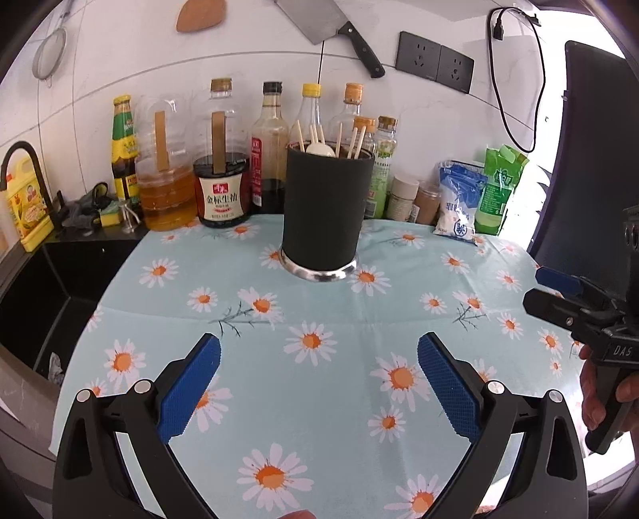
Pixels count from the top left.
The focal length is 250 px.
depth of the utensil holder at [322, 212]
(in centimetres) 27.6 cm
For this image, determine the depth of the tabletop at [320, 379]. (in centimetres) 22.2 cm
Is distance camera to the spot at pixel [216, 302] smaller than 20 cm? No
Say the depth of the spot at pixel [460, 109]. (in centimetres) 38.1 cm
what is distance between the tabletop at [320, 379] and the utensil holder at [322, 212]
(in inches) 7.1 in
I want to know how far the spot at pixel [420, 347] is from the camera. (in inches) 4.3 in
